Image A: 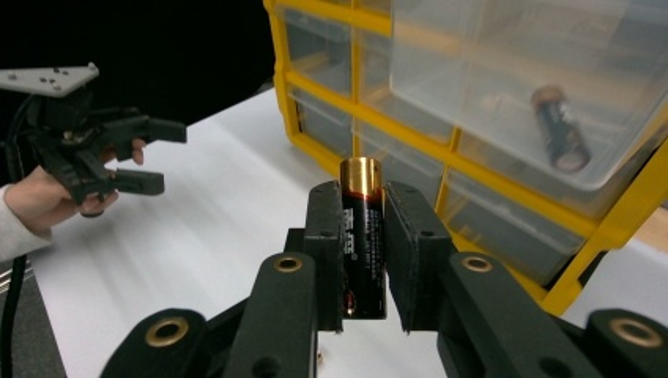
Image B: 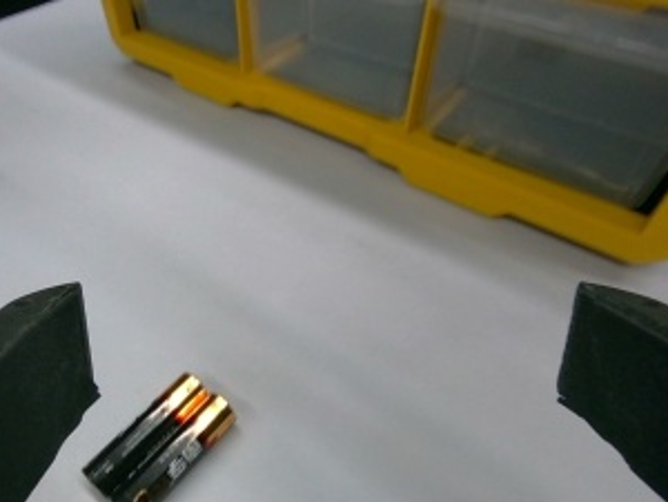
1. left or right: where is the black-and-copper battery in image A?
Right
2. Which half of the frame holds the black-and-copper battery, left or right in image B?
Left
